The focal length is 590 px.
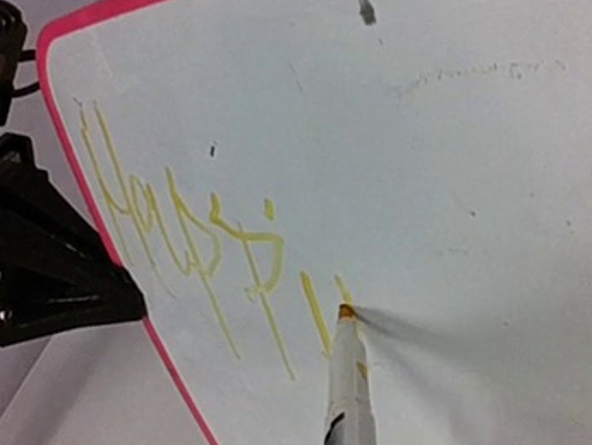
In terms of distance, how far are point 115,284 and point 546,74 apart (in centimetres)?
18.2

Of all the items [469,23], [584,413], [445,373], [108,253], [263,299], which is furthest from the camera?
[108,253]

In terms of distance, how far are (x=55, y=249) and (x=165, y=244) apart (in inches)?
2.39

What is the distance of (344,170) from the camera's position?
11.9cm

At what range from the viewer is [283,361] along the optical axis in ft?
0.581

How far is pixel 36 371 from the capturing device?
1.978 feet

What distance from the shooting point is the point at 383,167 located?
111mm

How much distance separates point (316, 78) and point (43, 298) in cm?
17.7

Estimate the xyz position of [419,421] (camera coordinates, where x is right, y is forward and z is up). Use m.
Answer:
(0.031, 0.145, -0.052)

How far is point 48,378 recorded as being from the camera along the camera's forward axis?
0.586 m

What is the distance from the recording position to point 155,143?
0.529 feet

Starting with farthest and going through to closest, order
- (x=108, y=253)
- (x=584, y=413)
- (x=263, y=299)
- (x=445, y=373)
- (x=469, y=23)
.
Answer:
(x=108, y=253) > (x=263, y=299) > (x=445, y=373) > (x=584, y=413) > (x=469, y=23)

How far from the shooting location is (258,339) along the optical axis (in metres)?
0.180

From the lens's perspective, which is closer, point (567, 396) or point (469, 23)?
point (469, 23)

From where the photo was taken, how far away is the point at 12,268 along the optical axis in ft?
0.737

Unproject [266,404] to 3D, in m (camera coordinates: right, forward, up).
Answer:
(-0.011, 0.202, -0.064)

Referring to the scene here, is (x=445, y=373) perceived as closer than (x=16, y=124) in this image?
Yes

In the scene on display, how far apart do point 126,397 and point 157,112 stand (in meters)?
0.412

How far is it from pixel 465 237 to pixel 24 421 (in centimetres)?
59.7

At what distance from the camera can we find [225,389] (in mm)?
219

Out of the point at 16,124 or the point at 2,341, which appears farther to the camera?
the point at 16,124

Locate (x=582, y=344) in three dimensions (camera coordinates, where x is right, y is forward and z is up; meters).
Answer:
(0.052, 0.099, -0.023)
